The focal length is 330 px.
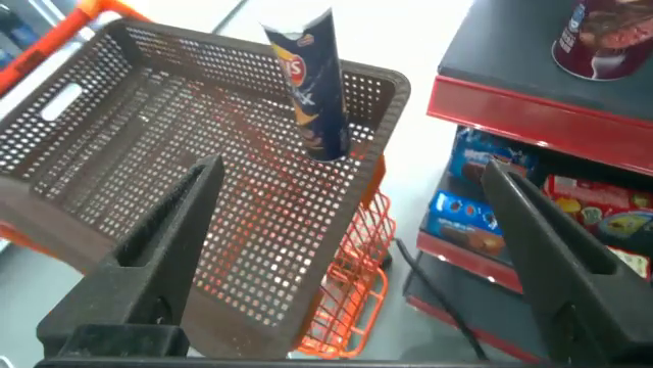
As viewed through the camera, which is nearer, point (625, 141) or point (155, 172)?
point (625, 141)

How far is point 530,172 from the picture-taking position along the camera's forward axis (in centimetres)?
60.3

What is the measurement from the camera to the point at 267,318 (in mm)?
368

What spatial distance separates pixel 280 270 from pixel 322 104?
0.636ft

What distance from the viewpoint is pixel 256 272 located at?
1.282 ft

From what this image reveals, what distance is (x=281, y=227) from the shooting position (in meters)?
0.412

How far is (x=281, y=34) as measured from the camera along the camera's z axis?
26.6cm

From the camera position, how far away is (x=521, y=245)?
4.06 inches

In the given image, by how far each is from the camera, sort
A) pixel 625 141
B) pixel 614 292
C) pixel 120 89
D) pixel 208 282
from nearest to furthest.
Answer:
pixel 614 292 → pixel 625 141 → pixel 208 282 → pixel 120 89

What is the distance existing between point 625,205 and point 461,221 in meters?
0.262

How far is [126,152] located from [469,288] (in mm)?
976

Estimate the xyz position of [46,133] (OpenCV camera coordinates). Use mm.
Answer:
(-448, -87, 526)

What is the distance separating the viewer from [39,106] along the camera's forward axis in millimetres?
517

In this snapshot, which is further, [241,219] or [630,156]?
[241,219]

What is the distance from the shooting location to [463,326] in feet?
3.222

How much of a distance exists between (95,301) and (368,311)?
1.110m

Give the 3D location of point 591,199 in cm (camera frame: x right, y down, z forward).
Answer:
(45.1, 2.1, 55.8)
